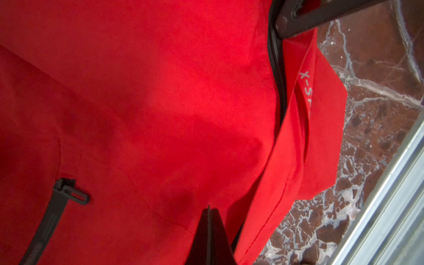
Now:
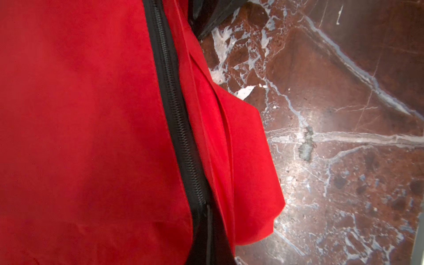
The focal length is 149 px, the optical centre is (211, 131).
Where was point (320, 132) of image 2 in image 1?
[358, 77]
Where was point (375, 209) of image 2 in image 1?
[370, 146]
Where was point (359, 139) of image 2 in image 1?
[382, 91]
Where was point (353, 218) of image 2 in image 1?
[354, 150]
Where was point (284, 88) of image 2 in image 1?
[345, 27]
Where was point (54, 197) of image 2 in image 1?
[90, 60]
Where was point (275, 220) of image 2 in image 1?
hidden
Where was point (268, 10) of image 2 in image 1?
out of view
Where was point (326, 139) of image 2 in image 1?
[360, 84]
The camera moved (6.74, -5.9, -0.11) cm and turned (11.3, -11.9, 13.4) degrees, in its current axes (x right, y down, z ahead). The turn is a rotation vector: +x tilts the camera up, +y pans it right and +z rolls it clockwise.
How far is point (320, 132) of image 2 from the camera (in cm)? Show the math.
Match in image 1: (358, 77)
Lens distortion: small
Without the rotation = (358, 77) rotated by (-11.3, 11.9, -13.4) degrees = (400, 58)
Parallax in x = 400 - 320 = 80 px
Pixels from centre = 400 - 211 = 189 px
Depth = (focal length · move right - pixels from centre · move ahead) / parallax = (149 · 6.74 - 189 · (-0.11)) / 80 = (1004.26 - (-20.79)) / 80 = 1025.05 / 80 = 12.8 cm
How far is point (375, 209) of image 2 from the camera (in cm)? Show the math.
Match in image 1: (370, 146)
Lens distortion: small, but non-square pixels can throw off triangulation
Depth ≈ 11.7 cm
